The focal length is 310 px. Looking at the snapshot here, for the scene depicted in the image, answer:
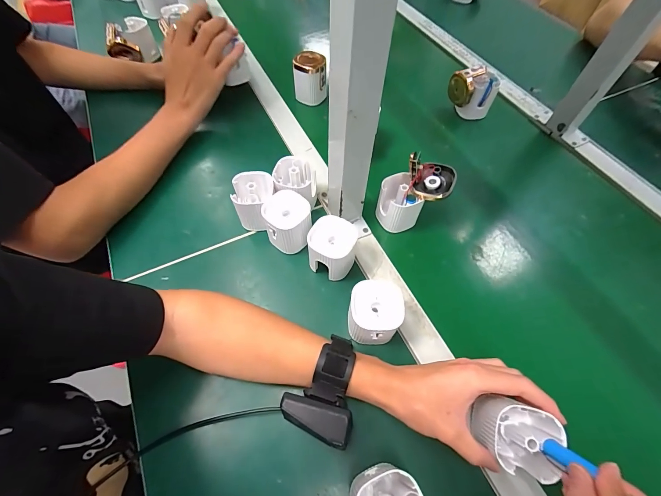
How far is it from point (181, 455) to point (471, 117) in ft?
2.222

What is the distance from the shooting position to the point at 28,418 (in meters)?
0.224

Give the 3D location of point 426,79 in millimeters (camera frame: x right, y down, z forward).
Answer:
(269, -474, 873)

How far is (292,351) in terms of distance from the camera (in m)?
0.310

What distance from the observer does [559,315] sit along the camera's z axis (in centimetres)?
41.4

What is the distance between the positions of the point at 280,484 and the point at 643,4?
0.710 m

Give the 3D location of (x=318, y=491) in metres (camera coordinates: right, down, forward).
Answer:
(-0.011, 0.237, 0.303)

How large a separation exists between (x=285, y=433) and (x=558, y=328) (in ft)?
1.214

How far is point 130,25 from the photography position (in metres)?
0.627

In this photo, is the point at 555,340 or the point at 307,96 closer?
the point at 555,340

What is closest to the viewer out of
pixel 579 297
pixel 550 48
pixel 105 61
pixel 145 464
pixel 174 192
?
pixel 145 464

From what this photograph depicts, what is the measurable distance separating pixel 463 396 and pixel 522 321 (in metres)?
0.222

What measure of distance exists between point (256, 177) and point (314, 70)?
0.869 ft

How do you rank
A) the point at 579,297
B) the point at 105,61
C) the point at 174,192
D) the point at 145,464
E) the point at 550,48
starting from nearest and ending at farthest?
the point at 145,464, the point at 579,297, the point at 174,192, the point at 105,61, the point at 550,48

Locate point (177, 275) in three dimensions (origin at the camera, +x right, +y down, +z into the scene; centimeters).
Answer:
(-20.1, 3.7, 41.0)

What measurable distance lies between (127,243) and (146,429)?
239 millimetres

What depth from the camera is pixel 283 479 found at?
30.9 cm

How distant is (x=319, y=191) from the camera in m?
0.482

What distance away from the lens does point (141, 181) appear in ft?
1.578

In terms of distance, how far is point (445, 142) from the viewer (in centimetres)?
64.2

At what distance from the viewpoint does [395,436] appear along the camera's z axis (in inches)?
13.04

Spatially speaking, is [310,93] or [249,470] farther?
[310,93]

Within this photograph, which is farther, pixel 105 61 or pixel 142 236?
pixel 105 61
